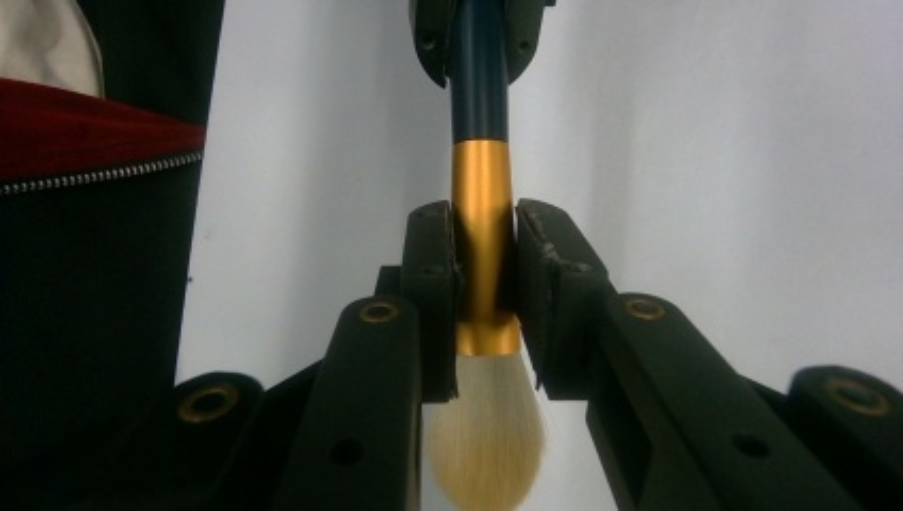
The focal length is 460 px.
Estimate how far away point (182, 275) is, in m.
0.193
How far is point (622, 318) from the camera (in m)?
0.070
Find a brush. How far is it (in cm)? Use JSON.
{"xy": [484, 435], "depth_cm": 9.0}
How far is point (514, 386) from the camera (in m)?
0.093
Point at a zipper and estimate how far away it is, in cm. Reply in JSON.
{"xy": [137, 169], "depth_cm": 19.8}
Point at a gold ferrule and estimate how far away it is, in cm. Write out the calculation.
Position in the image: (480, 167)
Edges: (481, 141), (488, 353)
Span in pixels = √((488 − 481)² + (353 − 141)²) = 212 px
Real span ≈ 4.1 cm
Depth = focal length × real span / span in pixels = 460 × 4.1 / 212 = 8.9 cm
